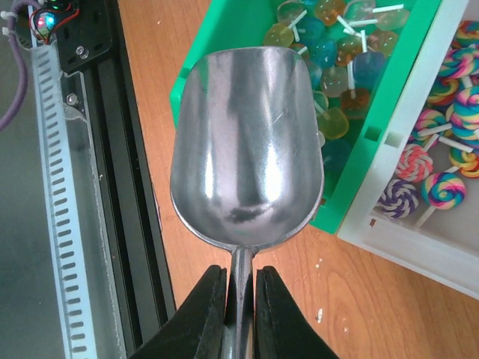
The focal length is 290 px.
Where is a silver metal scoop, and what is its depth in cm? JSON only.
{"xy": [247, 171], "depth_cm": 10.8}
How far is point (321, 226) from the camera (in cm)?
17.5
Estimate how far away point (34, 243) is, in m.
0.307
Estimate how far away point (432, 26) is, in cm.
13.8
